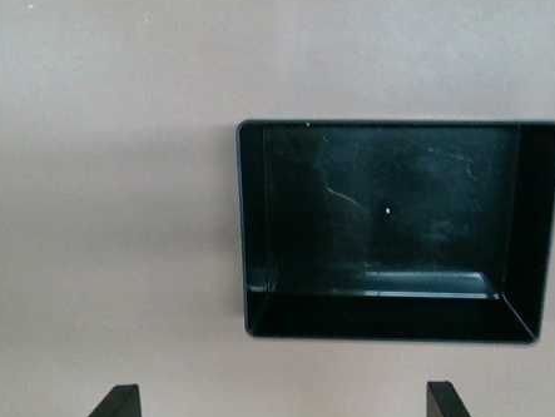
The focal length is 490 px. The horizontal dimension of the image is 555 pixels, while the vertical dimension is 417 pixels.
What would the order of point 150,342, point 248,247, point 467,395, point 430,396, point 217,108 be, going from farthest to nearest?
point 150,342, point 467,395, point 217,108, point 248,247, point 430,396

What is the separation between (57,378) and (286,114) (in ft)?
1.665

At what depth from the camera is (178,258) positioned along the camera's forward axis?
64.5 centimetres

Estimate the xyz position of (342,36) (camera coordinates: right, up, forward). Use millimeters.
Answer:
(74, 194, 544)

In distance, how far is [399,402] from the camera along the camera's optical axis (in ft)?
2.135

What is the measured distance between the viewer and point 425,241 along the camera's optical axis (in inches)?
23.21

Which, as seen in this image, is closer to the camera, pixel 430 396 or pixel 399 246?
pixel 430 396

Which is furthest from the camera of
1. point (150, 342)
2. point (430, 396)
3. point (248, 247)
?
point (150, 342)

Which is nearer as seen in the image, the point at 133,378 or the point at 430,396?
the point at 430,396

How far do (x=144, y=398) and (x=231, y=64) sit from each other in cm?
48.2

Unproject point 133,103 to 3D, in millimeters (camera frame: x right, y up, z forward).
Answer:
(-173, 127, 601)

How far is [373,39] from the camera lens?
0.539m

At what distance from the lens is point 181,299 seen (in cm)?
66.0

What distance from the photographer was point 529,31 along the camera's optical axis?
1.677ft

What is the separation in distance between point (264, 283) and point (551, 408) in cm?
42.3

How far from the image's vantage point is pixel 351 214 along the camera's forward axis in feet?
1.952

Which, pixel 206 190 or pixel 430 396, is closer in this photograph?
pixel 430 396

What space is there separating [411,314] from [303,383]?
7.50 inches

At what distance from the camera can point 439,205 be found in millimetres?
575

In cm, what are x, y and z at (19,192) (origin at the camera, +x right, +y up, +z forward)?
(-33.4, 2.1, 65.4)

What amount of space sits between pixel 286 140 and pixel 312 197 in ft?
0.248

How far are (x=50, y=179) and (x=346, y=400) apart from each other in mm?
489

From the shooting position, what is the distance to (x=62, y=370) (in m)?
0.717
